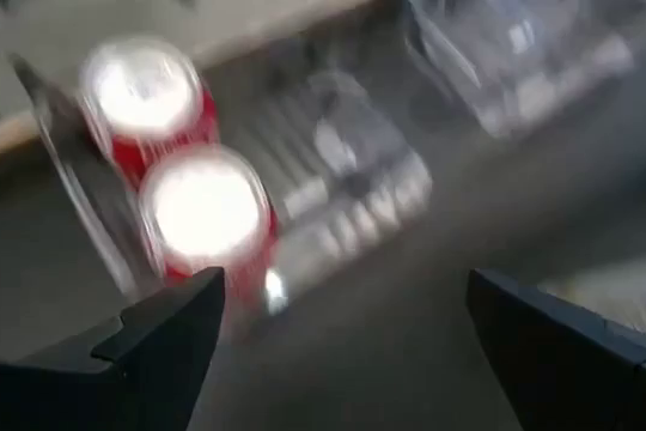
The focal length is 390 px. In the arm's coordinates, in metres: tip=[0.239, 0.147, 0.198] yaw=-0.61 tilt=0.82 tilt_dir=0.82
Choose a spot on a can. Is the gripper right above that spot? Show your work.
Can: pixel (146, 97)
Going straight down, the gripper lands at: (288, 362)
Error right in the image ≈ -0.084 m
Error up in the image ≈ 0.105 m
Image right, in the arm's axes = (cos(yaw), sin(yaw)) = (cos(-0.61), sin(-0.61)) = (0.820, -0.573)
Image up, in the arm's axes = (-sin(yaw), cos(yaw)) = (0.573, 0.820)
Move = error right × image right + error up × image up = -0.084 × (0.820, -0.573) + 0.105 × (0.573, 0.820) = (-0.009, 0.134) m
New position = tip + move = (0.239, 0.147) + (-0.009, 0.134) = (0.230, 0.281) m
Length of the move = √((-0.009)² + 0.134²) = 0.134 m
Lined up (within 0.02 m)? 0.134 ≥ 0.02, so no
